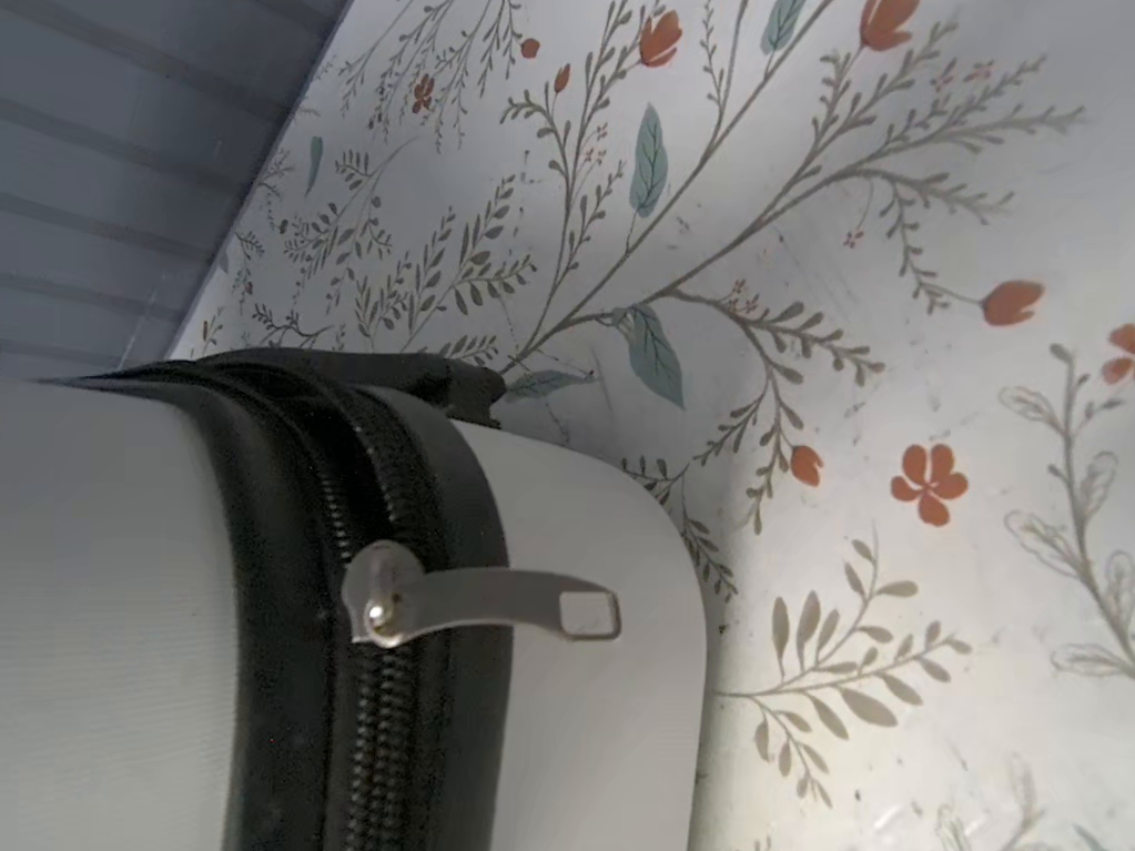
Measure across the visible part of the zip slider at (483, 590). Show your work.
Physical size ≈ 4.1 cm
Edge pixels: (342, 596), (598, 586)
Apparent size = sqrt((598 - 342)^2 + (596 - 586)^2) = 256 px
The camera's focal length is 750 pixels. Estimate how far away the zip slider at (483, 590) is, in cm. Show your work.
Depth = focal length * physical size / apparent size = 750 * 4.1 / 256 = 12.0 cm
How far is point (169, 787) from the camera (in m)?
0.10
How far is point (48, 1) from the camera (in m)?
0.34
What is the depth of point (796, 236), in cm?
19.3
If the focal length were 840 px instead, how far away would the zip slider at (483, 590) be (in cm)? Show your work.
Depth = focal length * physical size / apparent size = 840 * 4.1 / 256 = 13.5 cm
